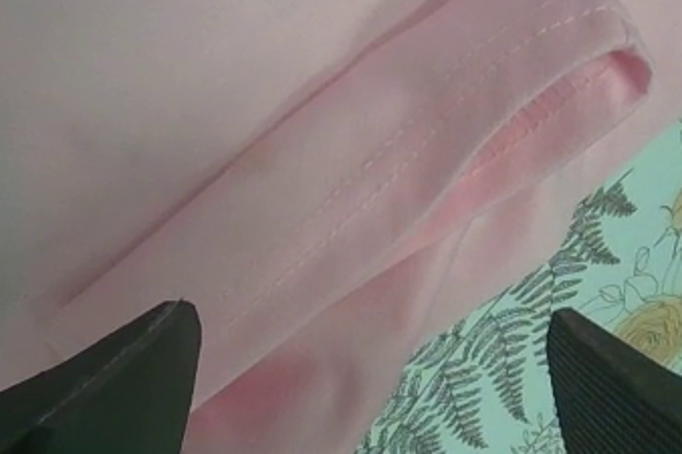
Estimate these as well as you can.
The pink cloth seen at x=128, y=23 — how far ahead of the fingertips along the approach axis? Answer in a sentence. -> For the fingertips to be even with the pink cloth, the arm must advance 2.5 inches.
Is the pink cloth on the left or right of the gripper as seen in the photo? Answer in a sentence. -> The lateral correction needed for the pink cloth is to the left.
